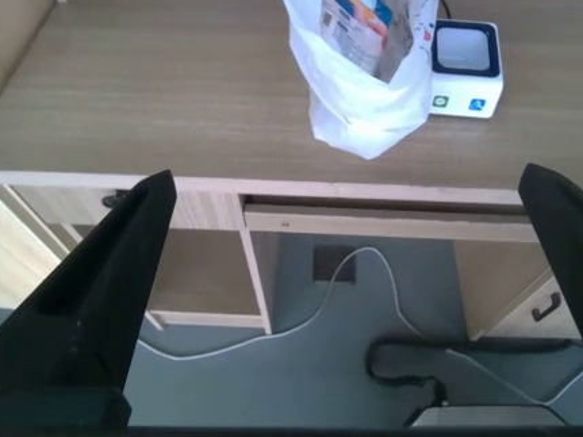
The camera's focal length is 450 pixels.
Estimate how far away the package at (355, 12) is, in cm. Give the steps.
Actual size: about 7.3 cm
Opposite edges: (322, 12), (391, 12)
Size in pixels = 391 - 322 = 69 px
Distance from the camera = focal length * actual size / size in pixels = 450 * 7.3 / 69 = 47.6 cm
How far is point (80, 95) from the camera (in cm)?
57.7
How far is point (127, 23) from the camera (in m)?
0.66
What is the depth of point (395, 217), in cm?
58.2
